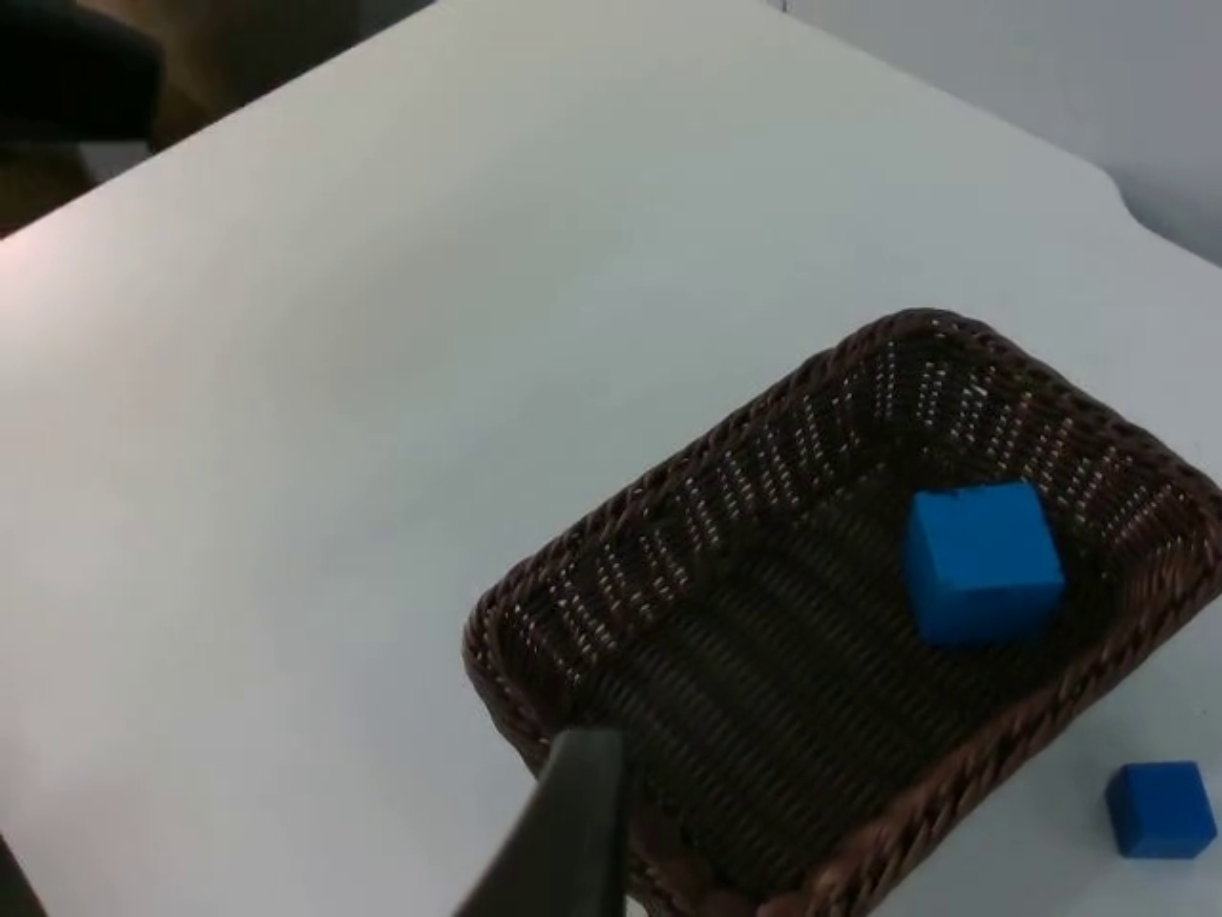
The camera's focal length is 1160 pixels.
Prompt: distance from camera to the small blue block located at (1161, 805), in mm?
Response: 452 mm

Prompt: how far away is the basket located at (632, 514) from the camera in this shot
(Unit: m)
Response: 0.508 m

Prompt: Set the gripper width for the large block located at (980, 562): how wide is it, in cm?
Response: 6.4 cm

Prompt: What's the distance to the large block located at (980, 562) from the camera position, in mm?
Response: 478 mm

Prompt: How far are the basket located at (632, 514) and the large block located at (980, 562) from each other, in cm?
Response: 14.6 cm

